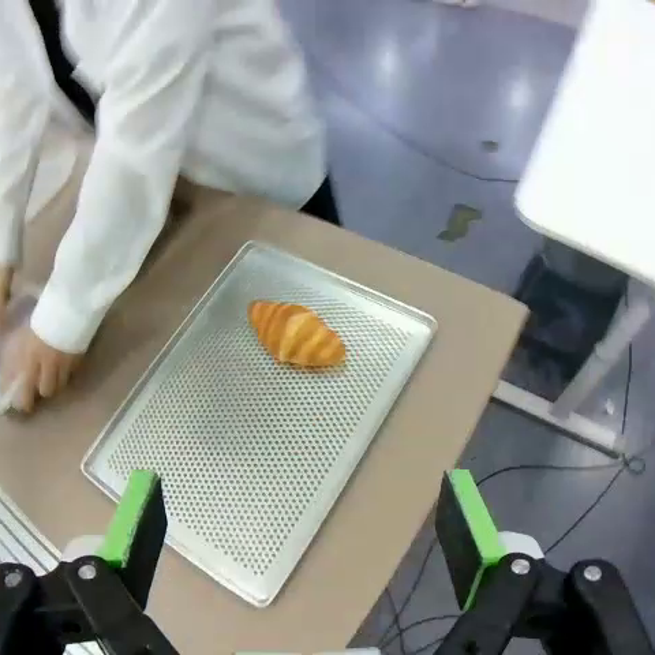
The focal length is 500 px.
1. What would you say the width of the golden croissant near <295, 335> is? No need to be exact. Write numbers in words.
Seventy-four millimetres.
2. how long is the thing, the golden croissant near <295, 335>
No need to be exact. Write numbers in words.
One hundred twenty millimetres.
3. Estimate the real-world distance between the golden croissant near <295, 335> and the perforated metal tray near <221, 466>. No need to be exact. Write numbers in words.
One hundred eighty-three millimetres.
